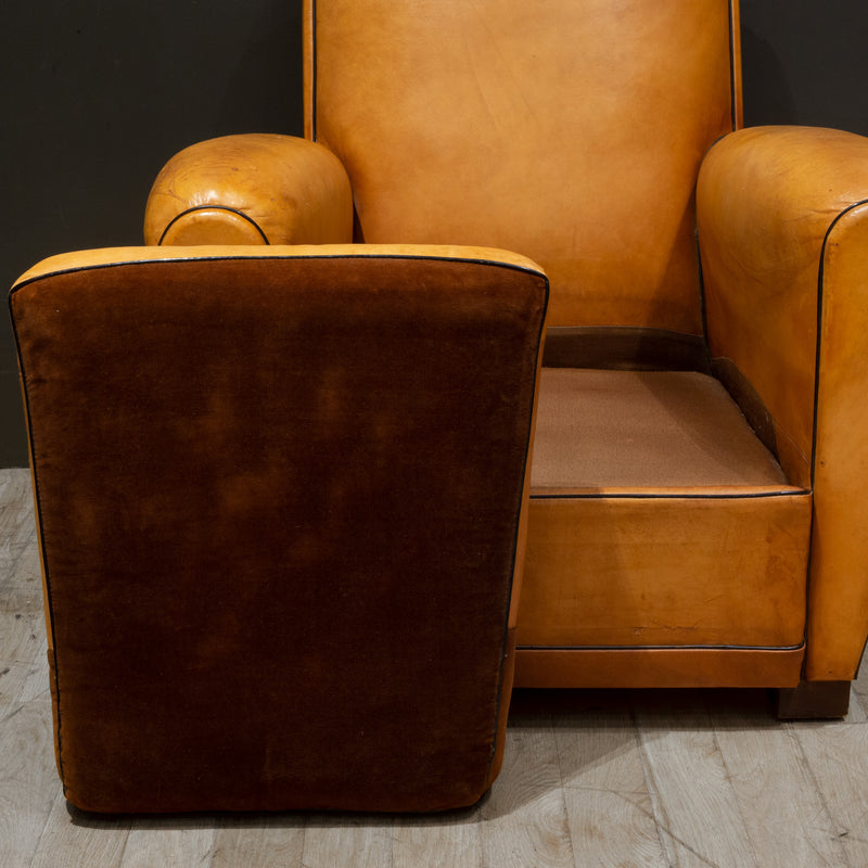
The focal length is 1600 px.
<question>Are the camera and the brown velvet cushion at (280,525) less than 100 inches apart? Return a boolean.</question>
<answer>True</answer>
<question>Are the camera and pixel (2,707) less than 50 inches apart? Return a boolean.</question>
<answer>False</answer>
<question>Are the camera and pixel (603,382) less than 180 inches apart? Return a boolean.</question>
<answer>True</answer>
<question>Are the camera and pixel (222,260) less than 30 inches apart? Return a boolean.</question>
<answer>False</answer>
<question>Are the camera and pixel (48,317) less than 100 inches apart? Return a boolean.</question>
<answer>True</answer>
